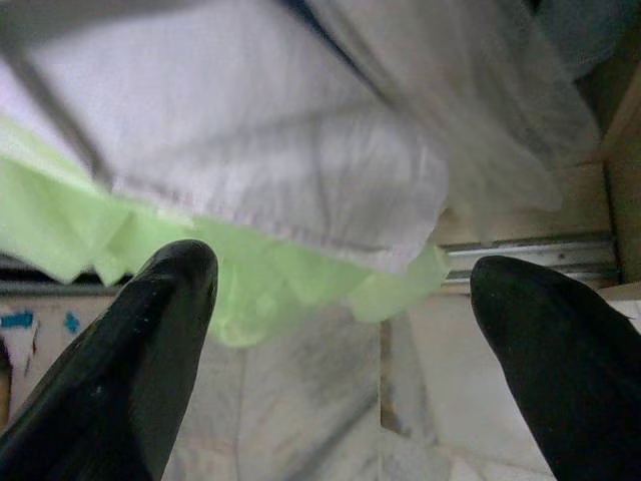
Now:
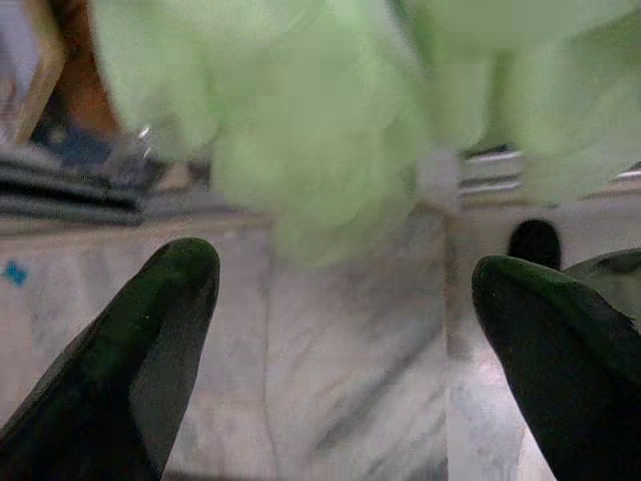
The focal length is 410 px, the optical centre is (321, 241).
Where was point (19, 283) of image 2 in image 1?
[73, 331]
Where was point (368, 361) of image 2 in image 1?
[317, 423]
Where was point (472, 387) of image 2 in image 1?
[400, 457]
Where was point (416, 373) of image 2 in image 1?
[355, 439]
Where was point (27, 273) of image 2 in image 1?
[83, 324]
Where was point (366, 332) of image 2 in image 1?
[316, 397]
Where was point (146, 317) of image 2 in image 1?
on the gripper
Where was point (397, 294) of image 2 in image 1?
[341, 365]
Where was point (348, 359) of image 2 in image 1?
[301, 419]
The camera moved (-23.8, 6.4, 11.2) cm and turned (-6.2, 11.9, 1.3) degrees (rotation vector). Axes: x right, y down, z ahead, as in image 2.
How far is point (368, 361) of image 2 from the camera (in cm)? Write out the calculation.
Match in image 1: (317, 423)
Lens distortion: small
Without the rotation = (317, 423) rotated by (6.2, -11.9, -1.3) degrees = (236, 376)
Disparity in x = 236 − 368 = -132 px
Pixels from centre = 236 − 321 = -85 px
Depth = (focal length × move right − pixels from centre × move ahead) ÷ disparity = (410 × (-23.8) − (-85) × 11.2) ÷ (-132) = (-9758 − (-952)) ÷ (-132) = -8806 ÷ (-132) = 66.7 cm
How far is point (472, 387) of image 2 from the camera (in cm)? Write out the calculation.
Match in image 1: (400, 457)
Lens distortion: small
Without the rotation = (400, 457) rotated by (6.2, -11.9, -1.3) degrees = (316, 399)
Disparity in x = 316 − 472 = -156 px
Pixels from centre = 316 − 321 = -5 px
Depth = (focal length × move right − pixels from centre × move ahead) ÷ disparity = (410 × (-23.8) − (-5) × 11.2) ÷ (-156) = (-9758 − (-56)) ÷ (-156) = -9702 ÷ (-156) = 62.2 cm
